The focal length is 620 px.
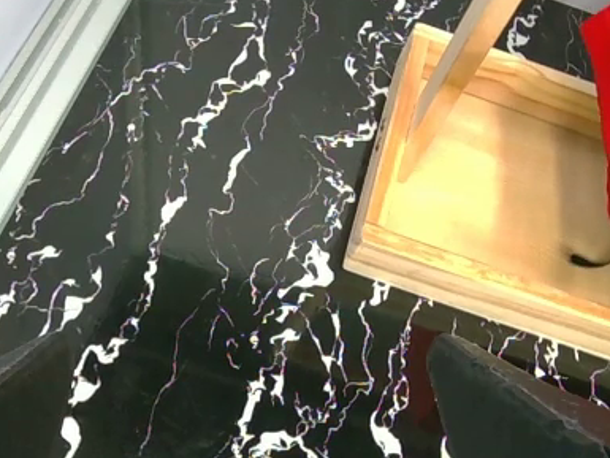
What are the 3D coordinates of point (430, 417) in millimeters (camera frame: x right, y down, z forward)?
(92, 140, 454)

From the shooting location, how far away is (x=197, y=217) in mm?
492

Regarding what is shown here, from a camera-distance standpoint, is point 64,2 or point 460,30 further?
point 64,2

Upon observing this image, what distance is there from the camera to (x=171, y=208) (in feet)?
1.611

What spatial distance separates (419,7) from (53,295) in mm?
468

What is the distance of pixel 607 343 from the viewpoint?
19.59 inches

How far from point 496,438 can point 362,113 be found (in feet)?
1.606

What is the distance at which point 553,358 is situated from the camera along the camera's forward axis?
0.500 metres

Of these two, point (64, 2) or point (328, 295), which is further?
point (64, 2)

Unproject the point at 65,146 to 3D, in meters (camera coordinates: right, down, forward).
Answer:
(-0.196, -0.067, 0.497)

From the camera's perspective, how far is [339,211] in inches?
20.59

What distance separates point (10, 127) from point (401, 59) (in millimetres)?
348

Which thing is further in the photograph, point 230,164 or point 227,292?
point 230,164

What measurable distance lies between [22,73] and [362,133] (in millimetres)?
306

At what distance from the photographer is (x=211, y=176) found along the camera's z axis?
0.513 m

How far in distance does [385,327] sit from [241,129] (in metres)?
0.210

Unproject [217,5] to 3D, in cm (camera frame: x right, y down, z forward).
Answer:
(-8.5, -21.5, 60.6)

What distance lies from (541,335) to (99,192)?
1.225 feet

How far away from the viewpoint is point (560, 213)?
0.568m

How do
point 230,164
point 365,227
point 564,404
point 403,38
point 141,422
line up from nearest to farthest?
1. point 564,404
2. point 141,422
3. point 365,227
4. point 230,164
5. point 403,38

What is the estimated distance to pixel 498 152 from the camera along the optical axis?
58.5 centimetres

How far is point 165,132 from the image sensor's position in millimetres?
524

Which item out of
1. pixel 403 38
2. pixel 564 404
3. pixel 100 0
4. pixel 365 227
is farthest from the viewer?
pixel 403 38
